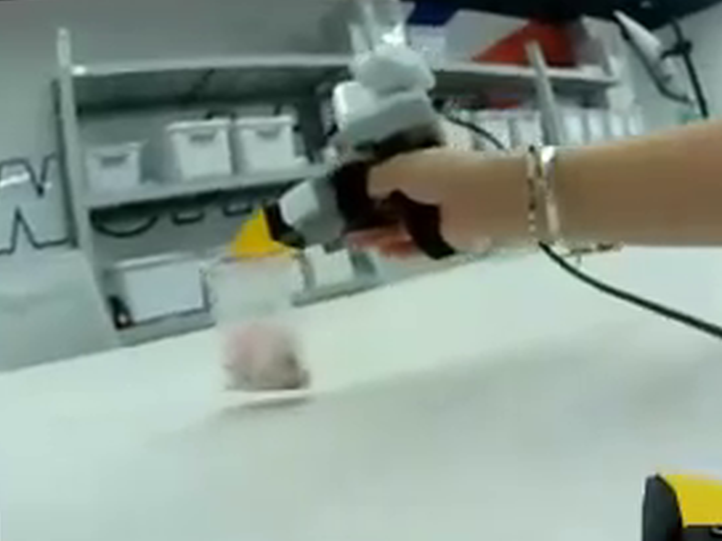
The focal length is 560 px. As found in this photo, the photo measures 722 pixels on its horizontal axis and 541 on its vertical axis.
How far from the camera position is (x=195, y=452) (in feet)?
1.218

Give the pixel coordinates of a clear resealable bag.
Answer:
[266,327]

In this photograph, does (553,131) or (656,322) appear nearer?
(656,322)

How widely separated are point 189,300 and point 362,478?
7.332 feet

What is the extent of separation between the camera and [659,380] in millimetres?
332

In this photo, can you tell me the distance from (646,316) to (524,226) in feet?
0.907

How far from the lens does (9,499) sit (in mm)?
288

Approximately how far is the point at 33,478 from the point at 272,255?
0.245 metres

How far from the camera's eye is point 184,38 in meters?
2.956

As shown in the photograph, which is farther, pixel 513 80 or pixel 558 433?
pixel 513 80

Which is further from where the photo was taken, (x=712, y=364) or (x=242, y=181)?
(x=242, y=181)

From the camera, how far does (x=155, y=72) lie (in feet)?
7.623

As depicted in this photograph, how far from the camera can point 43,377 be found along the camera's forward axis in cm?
82.2

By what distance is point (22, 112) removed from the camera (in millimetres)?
2418

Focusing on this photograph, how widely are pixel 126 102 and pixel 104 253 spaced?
0.767 meters

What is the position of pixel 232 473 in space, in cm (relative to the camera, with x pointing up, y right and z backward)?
(-12.4, -7.6, -32.0)

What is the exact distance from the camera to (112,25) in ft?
8.973

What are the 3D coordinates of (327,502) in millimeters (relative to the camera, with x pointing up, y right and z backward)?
(-115, -15, -262)
